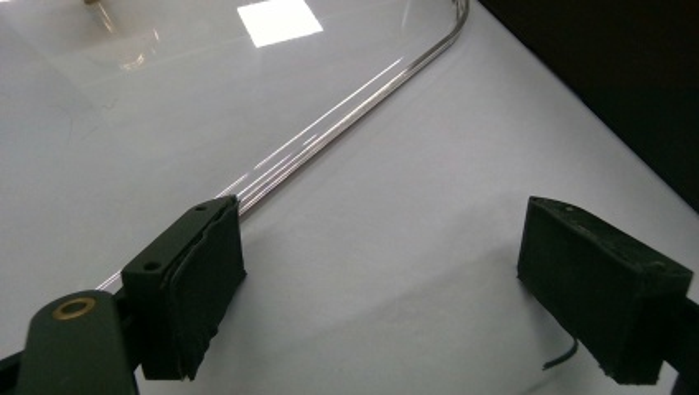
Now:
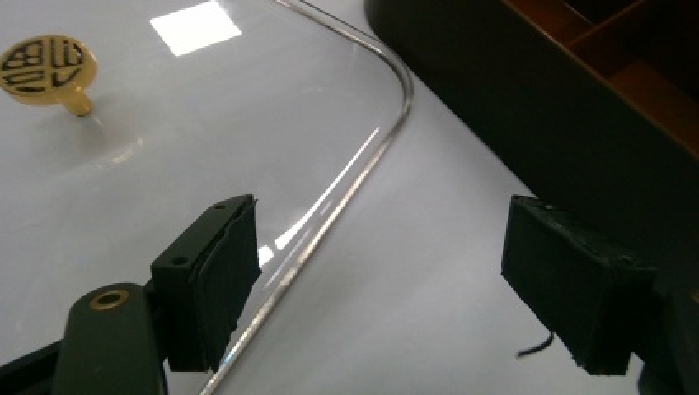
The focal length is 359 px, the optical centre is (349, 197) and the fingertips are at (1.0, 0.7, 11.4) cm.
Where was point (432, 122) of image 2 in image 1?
[488, 48]
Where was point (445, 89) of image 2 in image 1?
[511, 7]
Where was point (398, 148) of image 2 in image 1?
[437, 71]
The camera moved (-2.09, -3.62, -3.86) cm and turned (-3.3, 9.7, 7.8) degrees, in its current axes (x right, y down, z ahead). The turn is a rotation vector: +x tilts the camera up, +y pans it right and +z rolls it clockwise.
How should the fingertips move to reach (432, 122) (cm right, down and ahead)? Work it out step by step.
In image 1: (488, 48)
Lens distortion: small
Without the rotation = (488, 48) rotated by (3.3, -9.7, -7.8) degrees = (403, 17)
Parallax in y = 17 − 122 = -105 px
Pixels from centre = 17 − 197 = -180 px
Depth = (focal length × move down − pixels from centre × move ahead) ÷ parallax = (359 × (-3.62) − (-180) × (-3.86)) ÷ (-105) = (-1299.58 − 694.8) ÷ (-105) = -1994.38 ÷ (-105) = 19.0 cm
Right of the camera = (x − centre x) × depth ÷ focal length = (432 − 349) × 19.0 ÷ 359 = 4.4 cm
Down from the camera = (y − centre y) × depth ÷ focal length = (122 − 197) × 19.0 ÷ 359 = -4.0 cm
Offset = (right, down, depth) − fingertips = (4.4, -4.0, 19.0) − (1.0, 0.7, 11.4) = (3.4, -4.7, 7.6) cm
Would closing now pinch that exact spot? no
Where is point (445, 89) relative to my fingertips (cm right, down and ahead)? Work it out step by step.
In image 1: (511, 7)
Lens distortion: small
Without the rotation = (511, 7) rotated by (3.3, -9.7, -7.8) degrees = (419, -25)
Parallax in y = -25 − 89 = -114 px
Pixels from centre = -25 − 197 = -222 px
Depth = (focal length × move down − pixels from centre × move ahead) ÷ parallax = (359 × (-3.62) − (-222) × (-3.86)) ÷ (-114) = (-1299.58 − 856.92) ÷ (-114) = -2156.5 ÷ (-114) = 18.9 cm
Right of the camera = (x − centre x) × depth ÷ focal length = (445 − 349) × 18.9 ÷ 359 = 5.1 cm
Down from the camera = (y − centre y) × depth ÷ focal length = (89 − 197) × 18.9 ÷ 359 = -5.7 cm
Offset = (right, down, depth) − fingertips = (5.1, -5.7, 18.9) − (1.0, 0.7, 11.4) = (4.1, -6.4, 7.5) cm
Would closing now pinch that exact spot? no
